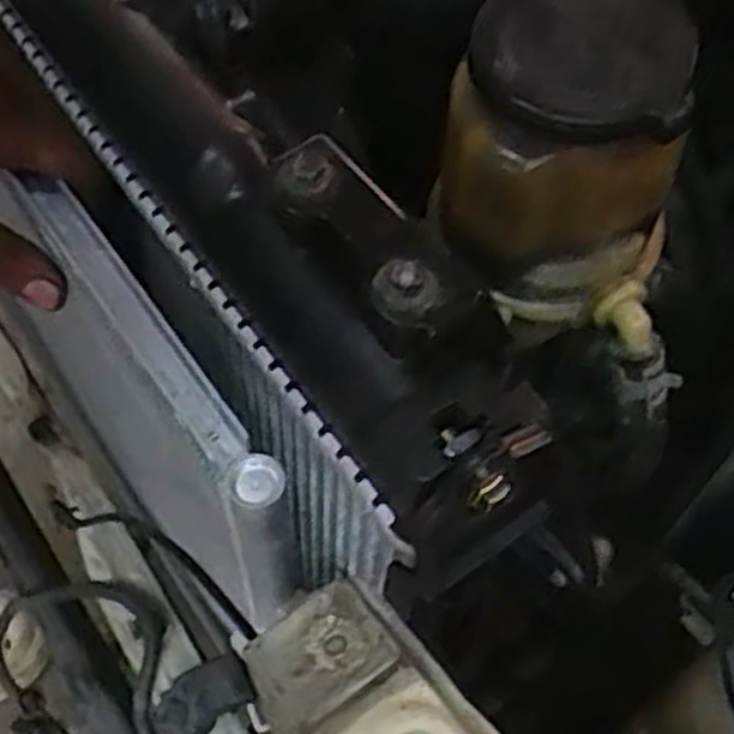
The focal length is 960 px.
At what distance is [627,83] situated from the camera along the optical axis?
28.8cm

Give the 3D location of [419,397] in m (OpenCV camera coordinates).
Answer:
(0.015, 0.009, 0.285)

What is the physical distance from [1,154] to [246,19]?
108 mm

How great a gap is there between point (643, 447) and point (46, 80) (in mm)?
280

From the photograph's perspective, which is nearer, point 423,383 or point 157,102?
point 423,383

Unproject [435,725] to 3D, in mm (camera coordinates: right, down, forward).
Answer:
(19, 101, 269)

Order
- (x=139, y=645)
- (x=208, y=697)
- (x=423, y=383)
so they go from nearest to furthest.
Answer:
(x=423, y=383)
(x=208, y=697)
(x=139, y=645)

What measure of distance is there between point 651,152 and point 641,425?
4.10 inches

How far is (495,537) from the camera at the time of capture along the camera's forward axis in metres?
0.30

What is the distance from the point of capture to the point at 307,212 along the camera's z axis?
0.30 metres

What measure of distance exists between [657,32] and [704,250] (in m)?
0.42

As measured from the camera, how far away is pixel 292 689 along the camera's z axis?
28.3 cm

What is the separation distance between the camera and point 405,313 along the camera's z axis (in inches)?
10.82

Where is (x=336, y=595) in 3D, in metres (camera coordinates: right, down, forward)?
(-0.009, 0.071, 0.296)

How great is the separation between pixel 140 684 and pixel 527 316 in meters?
0.40

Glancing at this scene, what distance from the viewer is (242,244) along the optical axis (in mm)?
353

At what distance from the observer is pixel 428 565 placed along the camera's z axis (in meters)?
0.29

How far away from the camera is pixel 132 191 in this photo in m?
0.37

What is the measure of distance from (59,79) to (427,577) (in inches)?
9.69

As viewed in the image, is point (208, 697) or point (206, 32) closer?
point (206, 32)

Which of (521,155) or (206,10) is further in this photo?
(206,10)

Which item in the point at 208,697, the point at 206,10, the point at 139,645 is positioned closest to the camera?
the point at 206,10

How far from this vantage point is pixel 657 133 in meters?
0.29
